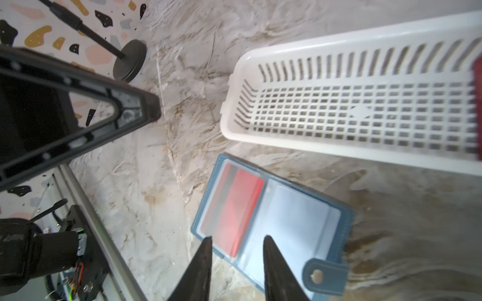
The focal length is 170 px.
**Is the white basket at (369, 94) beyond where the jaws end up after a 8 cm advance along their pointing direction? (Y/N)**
Y

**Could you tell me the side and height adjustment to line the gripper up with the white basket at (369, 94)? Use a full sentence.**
Aiming the tool tip at the white basket at (369, 94) without moving forward requires 13.4 cm right and 5.7 cm up.

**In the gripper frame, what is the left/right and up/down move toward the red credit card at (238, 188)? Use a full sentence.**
The in-plane displacement from the gripper axis to the red credit card at (238, 188) amounts to 0.3 cm right and 4.0 cm down.

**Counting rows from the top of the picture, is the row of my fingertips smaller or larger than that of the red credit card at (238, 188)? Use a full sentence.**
The row number is larger for the fingertips.

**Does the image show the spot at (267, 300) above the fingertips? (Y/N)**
N.

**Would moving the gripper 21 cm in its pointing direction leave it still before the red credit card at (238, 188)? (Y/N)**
N

